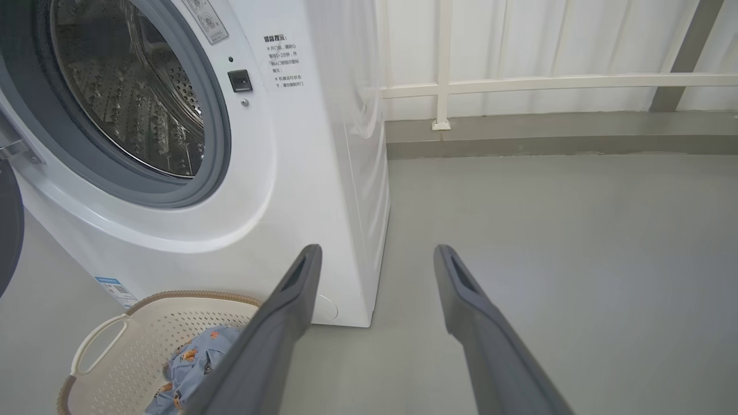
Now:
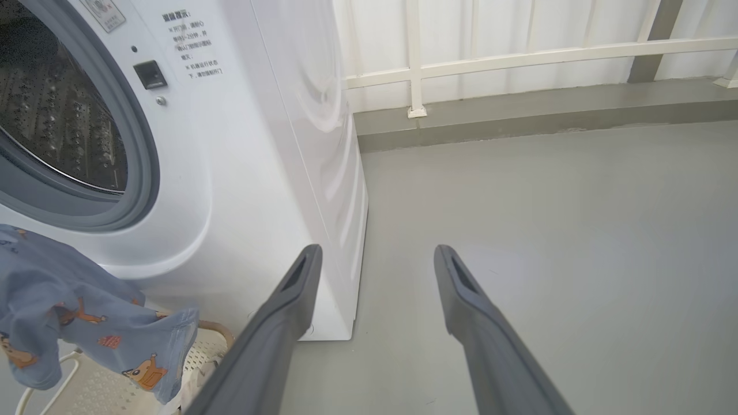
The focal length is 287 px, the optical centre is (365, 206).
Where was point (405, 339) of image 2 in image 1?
[419, 332]
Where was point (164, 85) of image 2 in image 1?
[249, 90]
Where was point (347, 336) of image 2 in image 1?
[367, 325]
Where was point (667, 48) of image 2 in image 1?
[690, 81]
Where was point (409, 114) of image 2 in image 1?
[433, 126]
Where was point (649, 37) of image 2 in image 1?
[672, 69]
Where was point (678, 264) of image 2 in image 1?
[683, 287]
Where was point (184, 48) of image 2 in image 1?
[276, 63]
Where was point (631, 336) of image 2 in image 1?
[631, 347]
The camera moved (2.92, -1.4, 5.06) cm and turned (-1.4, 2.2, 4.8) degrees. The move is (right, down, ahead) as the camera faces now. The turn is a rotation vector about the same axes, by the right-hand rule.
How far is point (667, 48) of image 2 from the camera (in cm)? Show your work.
Match in image 1: (690, 81)
Lens distortion: too large to triangulate
Depth by eye ≈ 85.3 cm
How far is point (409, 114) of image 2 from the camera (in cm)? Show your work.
Match in image 1: (433, 126)
Lens distortion: small
Corrected for the turn = (433, 126) rotated by (1.4, -2.2, -4.8) degrees = (415, 114)
Shift in x = 415 − 409 = 6 px, too small to triangulate
Depth by eye ≈ 105.4 cm
